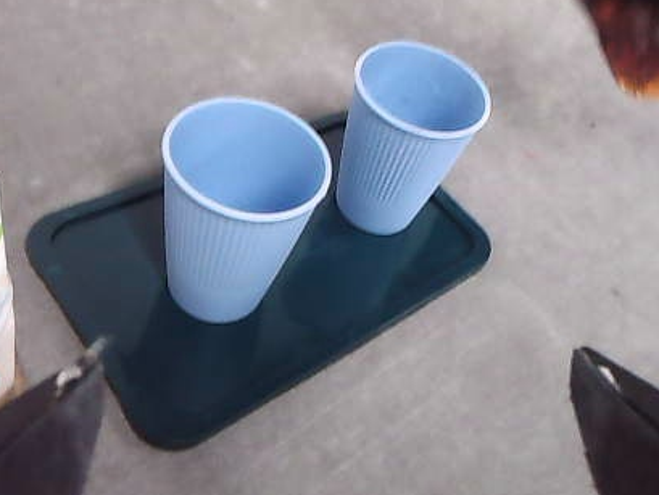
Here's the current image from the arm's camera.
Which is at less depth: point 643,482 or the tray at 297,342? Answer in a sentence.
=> Point 643,482 is closest.
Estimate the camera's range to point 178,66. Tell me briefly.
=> Depth: 55.2 cm.
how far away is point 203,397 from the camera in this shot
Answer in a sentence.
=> It's roughly 39.2 cm from the lens.
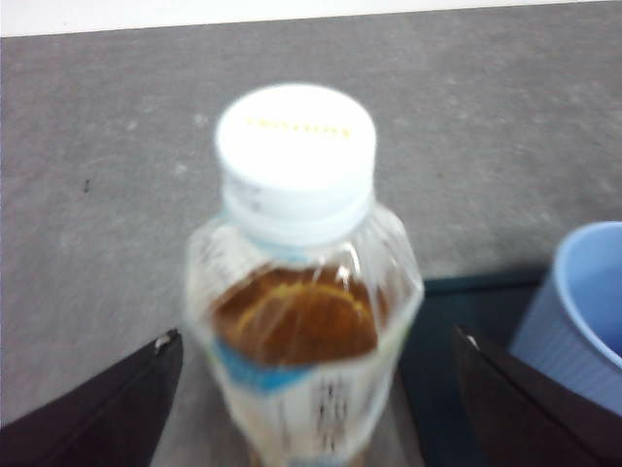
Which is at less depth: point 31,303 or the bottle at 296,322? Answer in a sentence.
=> The bottle at 296,322 is closest.
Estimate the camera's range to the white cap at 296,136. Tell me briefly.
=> Depth: 9.4 cm.
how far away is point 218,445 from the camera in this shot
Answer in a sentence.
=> It's roughly 24.8 cm from the lens.
